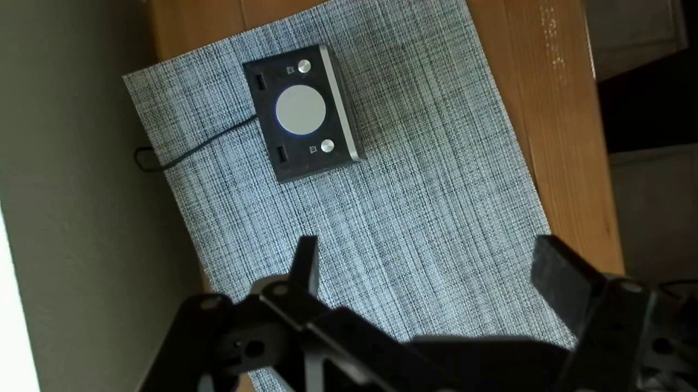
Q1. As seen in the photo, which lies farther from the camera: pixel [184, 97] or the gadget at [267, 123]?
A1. Pixel [184, 97]

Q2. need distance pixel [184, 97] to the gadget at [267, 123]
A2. 11.3 cm

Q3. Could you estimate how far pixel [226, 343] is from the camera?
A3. 10.6 cm

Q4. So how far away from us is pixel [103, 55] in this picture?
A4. 41.5 cm

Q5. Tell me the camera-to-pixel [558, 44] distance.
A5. 40.6 cm

